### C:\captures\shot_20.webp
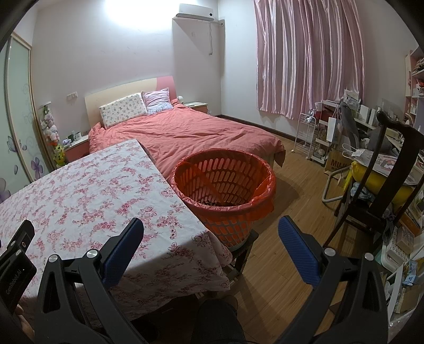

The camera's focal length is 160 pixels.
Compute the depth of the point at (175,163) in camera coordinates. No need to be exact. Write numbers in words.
Ninety-five centimetres

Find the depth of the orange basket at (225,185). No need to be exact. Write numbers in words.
Fifty-nine centimetres

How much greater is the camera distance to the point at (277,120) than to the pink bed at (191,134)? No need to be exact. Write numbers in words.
One hundred thirteen centimetres

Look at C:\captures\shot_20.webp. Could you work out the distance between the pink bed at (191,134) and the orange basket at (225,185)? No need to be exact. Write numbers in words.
Ninety centimetres

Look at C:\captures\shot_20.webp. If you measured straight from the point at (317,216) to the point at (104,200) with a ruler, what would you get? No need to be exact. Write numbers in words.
One hundred forty-two centimetres

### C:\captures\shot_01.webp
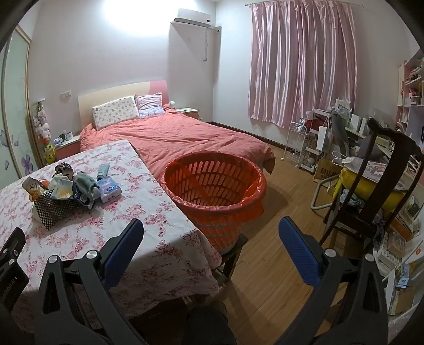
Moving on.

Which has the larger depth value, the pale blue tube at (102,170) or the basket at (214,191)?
The basket

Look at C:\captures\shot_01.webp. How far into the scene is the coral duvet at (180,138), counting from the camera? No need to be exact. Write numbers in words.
One hundred forty centimetres

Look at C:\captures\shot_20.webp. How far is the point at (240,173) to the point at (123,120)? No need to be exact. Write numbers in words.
Two hundred two centimetres

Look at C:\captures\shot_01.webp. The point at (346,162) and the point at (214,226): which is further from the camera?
The point at (346,162)

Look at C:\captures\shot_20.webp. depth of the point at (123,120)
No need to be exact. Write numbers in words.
One hundred ninety-three centimetres

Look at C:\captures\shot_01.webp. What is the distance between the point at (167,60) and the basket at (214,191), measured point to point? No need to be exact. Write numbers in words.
Two hundred seventy centimetres

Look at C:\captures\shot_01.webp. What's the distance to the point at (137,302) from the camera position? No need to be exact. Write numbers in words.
Twenty-three centimetres

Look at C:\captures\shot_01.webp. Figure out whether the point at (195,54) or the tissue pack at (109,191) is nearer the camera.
The tissue pack at (109,191)

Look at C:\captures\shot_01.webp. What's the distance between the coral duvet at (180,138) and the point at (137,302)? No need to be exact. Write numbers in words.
One hundred thirty centimetres

